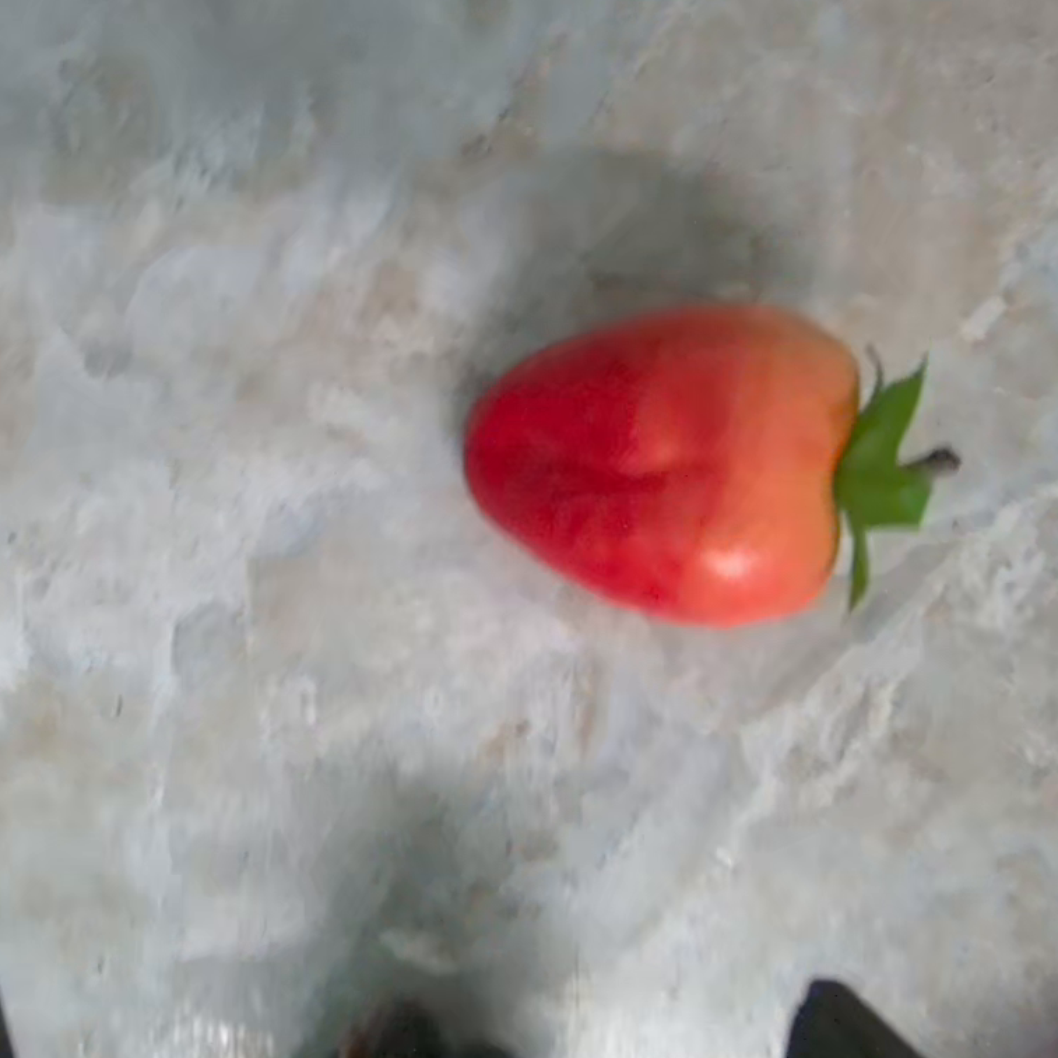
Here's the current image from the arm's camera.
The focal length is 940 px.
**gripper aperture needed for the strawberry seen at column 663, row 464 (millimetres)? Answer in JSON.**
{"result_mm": 74}

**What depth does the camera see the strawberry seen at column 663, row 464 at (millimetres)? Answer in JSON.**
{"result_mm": 170}

